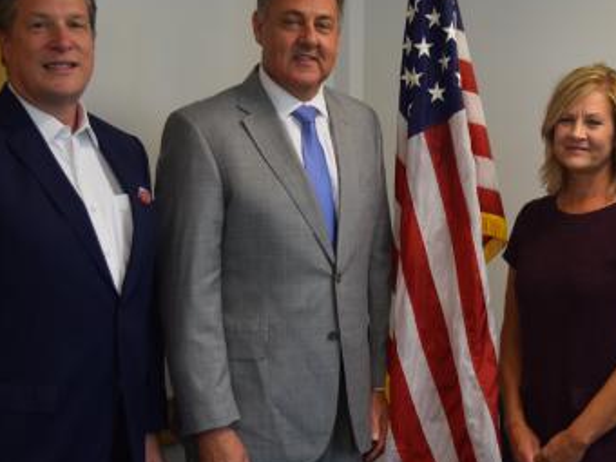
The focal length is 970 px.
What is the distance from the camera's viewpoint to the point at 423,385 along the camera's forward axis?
231 cm

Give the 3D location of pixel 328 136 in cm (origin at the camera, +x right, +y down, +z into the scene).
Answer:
(5, -22, 224)

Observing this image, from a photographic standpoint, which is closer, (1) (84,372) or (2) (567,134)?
(1) (84,372)

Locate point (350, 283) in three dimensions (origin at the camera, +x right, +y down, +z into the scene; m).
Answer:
(0.10, 0.12, 2.16)

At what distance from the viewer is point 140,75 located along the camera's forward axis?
2717 mm

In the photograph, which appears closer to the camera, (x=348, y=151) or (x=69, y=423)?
(x=69, y=423)

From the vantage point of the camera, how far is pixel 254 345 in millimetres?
2076

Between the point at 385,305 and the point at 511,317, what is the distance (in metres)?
0.33

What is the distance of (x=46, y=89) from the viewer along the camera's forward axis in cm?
192

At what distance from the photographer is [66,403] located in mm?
1882

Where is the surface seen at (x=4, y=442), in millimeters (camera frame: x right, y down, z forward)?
(-538, 378, 1841)

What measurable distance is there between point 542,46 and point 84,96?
153 centimetres

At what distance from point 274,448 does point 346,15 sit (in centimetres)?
192

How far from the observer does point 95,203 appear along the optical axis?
2.00m

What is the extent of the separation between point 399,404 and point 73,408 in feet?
2.54

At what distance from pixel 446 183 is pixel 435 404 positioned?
21.1 inches

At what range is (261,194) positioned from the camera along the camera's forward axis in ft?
6.83

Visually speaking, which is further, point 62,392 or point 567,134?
point 567,134

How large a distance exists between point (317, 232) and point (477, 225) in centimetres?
46

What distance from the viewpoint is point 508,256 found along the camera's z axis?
240cm

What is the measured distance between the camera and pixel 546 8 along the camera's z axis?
10.4ft
